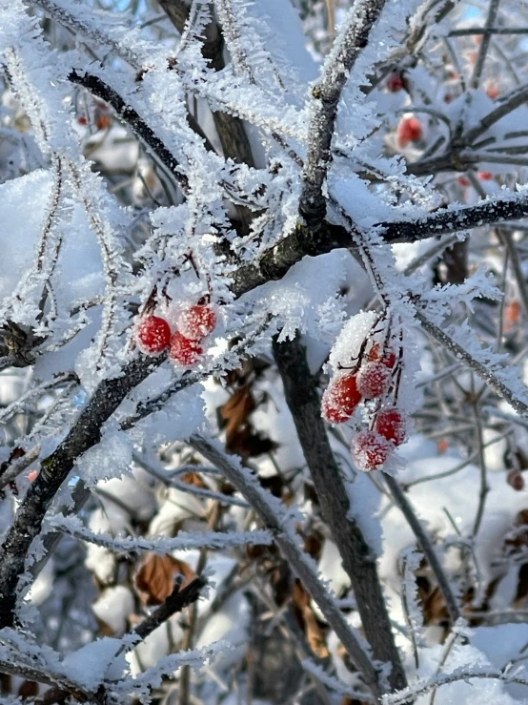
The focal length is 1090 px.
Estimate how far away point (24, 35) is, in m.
0.216
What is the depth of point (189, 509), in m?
0.495
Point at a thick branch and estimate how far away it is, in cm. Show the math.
Location: (336, 503)
Endpoints: (285, 342), (396, 689)
Size in pixels = √((396 − 285)² + (689 − 342)²) = 364 px
Actual size ≈ 11.8 cm
Depth = focal length × actual size / size in pixels = 1090 × 11.8 / 364 = 35.3 cm
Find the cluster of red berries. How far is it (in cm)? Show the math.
Location: (367, 391)
Endpoints: (371, 347), (375, 468)
Size in pixels = √((375 − 371)² + (468 − 347)²) = 121 px
Actual size ≈ 2.6 cm
Depth = focal length × actual size / size in pixels = 1090 × 2.6 / 121 = 23.4 cm
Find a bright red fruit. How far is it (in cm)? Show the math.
Location: (340, 399)
Endpoints: (331, 422), (350, 374)
Size in pixels = √((350 − 331)² + (422 − 374)²) = 52 px
Actual size ≈ 1.1 cm
Depth = focal length × actual size / size in pixels = 1090 × 1.1 / 52 = 23.1 cm
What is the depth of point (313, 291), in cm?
23.2
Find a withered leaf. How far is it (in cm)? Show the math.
Location: (309, 620)
Endpoints: (294, 582), (323, 657)
Size in pixels = √((323 − 294)² + (657 − 582)²) = 80 px
Actual size ≈ 3.1 cm
Depth = focal length × actual size / size in pixels = 1090 × 3.1 / 80 = 42.2 cm
